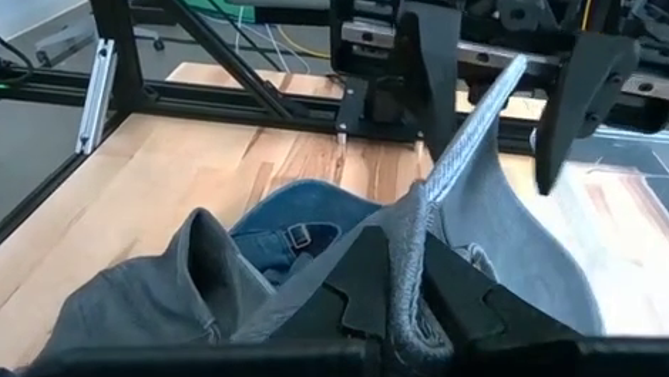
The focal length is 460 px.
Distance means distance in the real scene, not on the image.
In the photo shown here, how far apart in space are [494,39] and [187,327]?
1.041 feet

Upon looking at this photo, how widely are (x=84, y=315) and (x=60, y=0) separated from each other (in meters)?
3.238

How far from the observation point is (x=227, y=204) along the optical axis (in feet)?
1.731

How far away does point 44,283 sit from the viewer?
1.404ft

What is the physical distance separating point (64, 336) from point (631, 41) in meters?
0.419

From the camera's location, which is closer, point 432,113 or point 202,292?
point 432,113

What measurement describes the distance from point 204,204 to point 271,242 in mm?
122

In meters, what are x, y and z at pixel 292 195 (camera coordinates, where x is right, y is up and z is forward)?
(-0.044, -0.007, 0.496)

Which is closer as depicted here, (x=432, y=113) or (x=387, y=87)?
(x=432, y=113)

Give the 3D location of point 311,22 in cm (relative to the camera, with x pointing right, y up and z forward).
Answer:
(-5.0, 36.1, 98.3)

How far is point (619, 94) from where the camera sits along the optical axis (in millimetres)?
231

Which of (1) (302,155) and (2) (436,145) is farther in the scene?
(1) (302,155)

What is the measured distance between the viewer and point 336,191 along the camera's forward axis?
511 mm

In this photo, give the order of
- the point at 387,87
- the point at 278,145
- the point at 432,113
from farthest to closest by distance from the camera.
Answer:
1. the point at 278,145
2. the point at 387,87
3. the point at 432,113

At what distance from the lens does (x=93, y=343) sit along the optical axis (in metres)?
0.364

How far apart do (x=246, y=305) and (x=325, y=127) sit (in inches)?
13.49

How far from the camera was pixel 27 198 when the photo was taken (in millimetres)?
512

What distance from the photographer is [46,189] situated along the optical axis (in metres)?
0.528

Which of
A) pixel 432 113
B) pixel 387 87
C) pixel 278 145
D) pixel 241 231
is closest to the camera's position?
pixel 432 113

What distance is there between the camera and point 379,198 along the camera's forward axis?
21.51 inches

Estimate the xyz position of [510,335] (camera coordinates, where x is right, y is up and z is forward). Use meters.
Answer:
(0.023, -0.019, 0.059)

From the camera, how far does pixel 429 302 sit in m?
0.075

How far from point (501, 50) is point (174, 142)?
49.1cm
